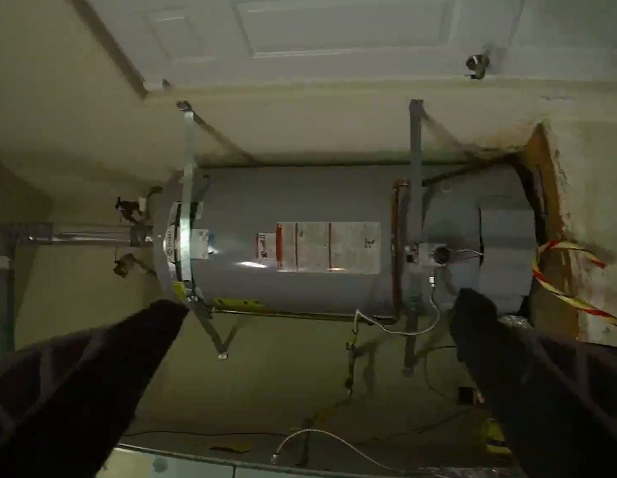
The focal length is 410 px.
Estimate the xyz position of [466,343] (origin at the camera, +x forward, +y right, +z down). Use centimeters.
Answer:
(10.1, 4.0, 2.6)

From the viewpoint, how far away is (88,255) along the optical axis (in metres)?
2.16

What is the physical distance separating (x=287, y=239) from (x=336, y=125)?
46.6cm

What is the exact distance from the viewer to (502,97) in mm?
1282

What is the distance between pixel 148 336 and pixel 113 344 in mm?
13

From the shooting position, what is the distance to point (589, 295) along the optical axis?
3.626ft

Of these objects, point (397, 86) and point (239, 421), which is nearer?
point (397, 86)

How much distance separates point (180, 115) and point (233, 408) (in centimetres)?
126.2

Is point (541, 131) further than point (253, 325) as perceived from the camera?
No

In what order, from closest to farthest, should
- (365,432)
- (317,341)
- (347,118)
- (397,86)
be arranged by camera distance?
1. (397,86)
2. (347,118)
3. (365,432)
4. (317,341)

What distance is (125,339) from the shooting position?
8.9 cm

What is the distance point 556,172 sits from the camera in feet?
4.20

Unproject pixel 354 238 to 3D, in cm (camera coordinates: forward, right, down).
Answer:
(142.3, 16.2, -0.1)

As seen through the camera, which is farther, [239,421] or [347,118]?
[239,421]

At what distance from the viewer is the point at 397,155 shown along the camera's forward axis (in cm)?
166.4

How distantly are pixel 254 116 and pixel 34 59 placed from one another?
0.79 meters

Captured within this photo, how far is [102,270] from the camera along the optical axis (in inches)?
83.46

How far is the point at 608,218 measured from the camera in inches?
47.14

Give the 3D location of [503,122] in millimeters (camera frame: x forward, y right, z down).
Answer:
(1399, 703, -415)

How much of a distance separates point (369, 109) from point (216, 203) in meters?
0.67

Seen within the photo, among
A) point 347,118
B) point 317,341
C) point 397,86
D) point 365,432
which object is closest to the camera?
point 397,86

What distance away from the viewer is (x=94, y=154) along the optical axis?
6.042 feet

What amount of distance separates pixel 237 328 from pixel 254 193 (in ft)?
2.33
